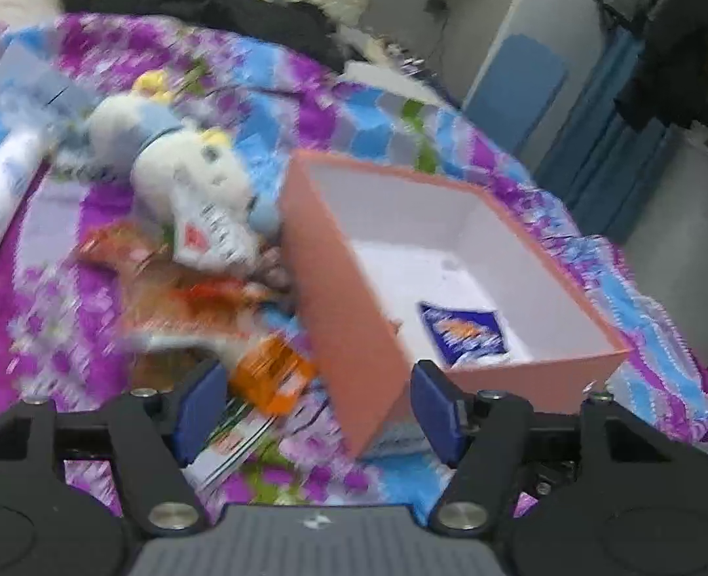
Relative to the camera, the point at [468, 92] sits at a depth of 2.042 m.
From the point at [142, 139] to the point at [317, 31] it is 0.738 m.
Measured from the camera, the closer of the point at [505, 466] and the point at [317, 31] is the point at [505, 466].
